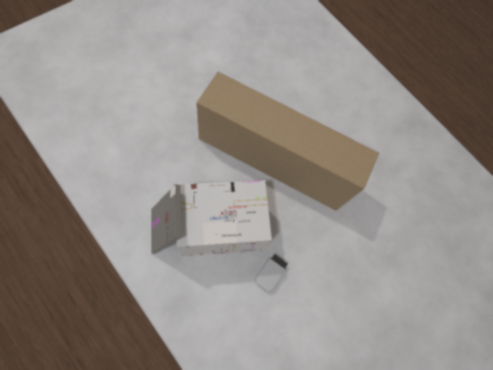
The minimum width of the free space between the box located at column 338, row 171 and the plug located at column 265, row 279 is 0.098 m.
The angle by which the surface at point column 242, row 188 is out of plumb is 90°.
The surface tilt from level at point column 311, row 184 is 90°.
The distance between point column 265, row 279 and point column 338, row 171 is 0.165 m.
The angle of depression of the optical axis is 70°.
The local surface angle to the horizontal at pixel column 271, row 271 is 0°.
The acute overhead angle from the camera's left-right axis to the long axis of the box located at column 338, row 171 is 28°.
